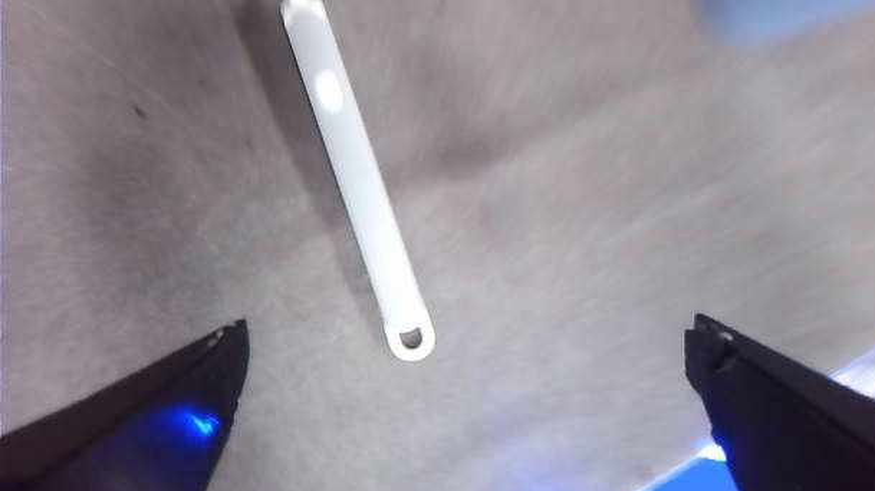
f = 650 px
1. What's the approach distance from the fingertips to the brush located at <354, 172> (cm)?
15.7 centimeters
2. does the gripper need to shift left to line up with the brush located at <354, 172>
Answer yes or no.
yes
